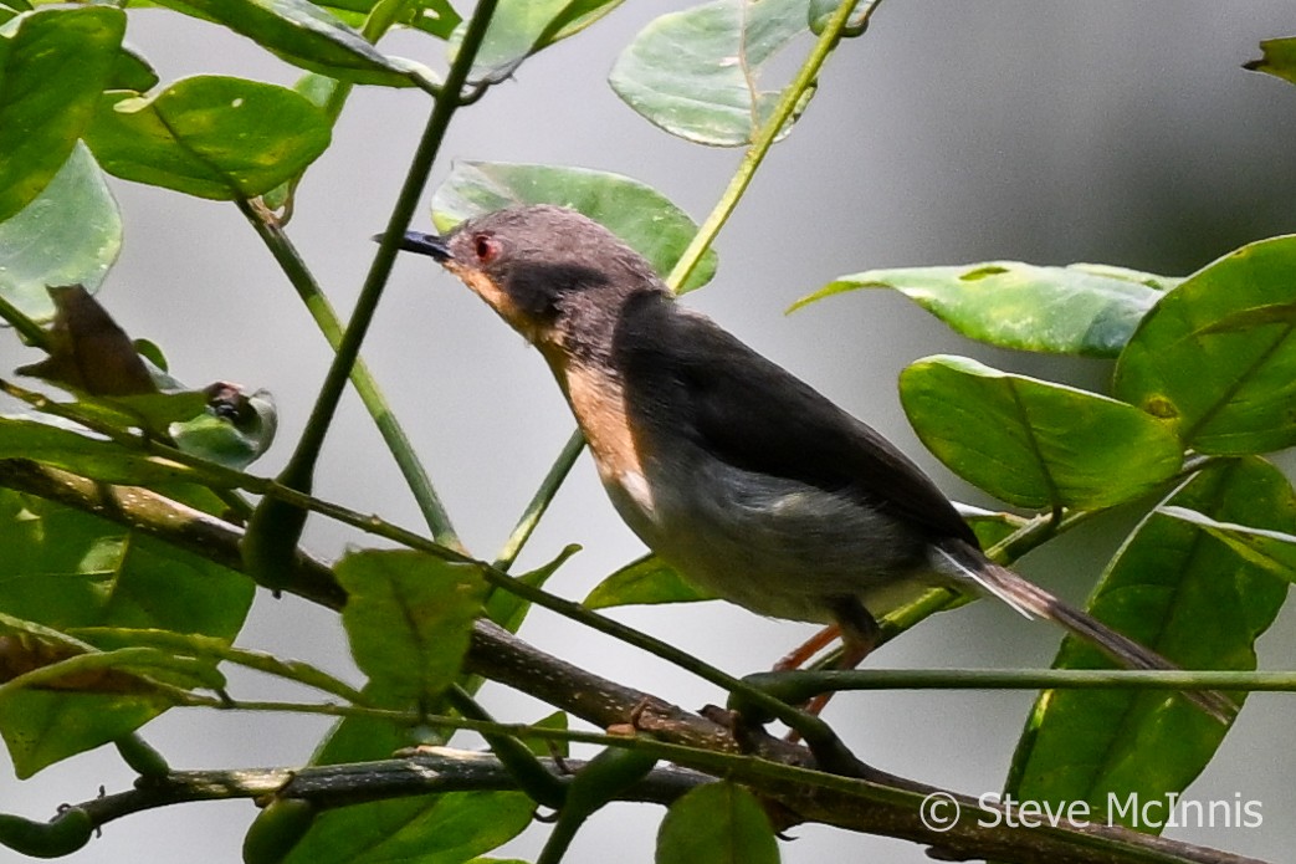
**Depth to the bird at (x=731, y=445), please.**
330 millimeters

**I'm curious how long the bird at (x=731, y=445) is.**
130 millimeters

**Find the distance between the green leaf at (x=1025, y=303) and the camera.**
236 millimeters

